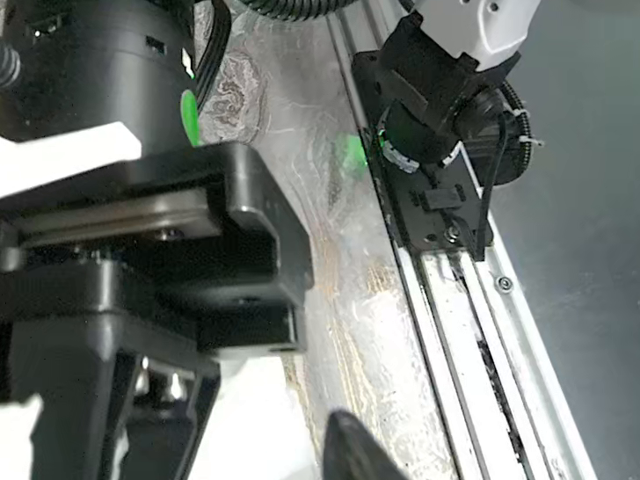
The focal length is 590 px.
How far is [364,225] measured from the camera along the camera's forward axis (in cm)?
54.3

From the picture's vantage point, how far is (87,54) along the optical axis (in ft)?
0.42

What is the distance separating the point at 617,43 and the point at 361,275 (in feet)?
1.21

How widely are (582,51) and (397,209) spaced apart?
27.1 cm

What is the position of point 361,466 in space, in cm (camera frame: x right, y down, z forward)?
(0.4, 2.7, 9.1)

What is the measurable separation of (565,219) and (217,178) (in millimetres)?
514

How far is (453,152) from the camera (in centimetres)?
55.6

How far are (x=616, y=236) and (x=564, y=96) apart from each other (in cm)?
13.4

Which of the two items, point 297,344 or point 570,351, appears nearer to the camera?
point 297,344

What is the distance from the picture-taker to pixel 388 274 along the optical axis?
531 mm

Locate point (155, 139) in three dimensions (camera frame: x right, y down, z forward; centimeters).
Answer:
(-3.9, -2.2, 13.5)

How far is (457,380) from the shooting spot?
1.675ft

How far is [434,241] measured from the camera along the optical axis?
540mm

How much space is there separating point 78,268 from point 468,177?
48.7cm

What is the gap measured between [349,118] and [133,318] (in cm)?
48.9

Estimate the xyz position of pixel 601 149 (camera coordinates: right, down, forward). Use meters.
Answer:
(0.244, -0.084, 0.610)

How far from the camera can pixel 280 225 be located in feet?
0.41

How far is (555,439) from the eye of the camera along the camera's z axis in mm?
504

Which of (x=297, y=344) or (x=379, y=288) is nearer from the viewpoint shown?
(x=297, y=344)

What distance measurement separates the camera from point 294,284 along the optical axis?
0.14 m
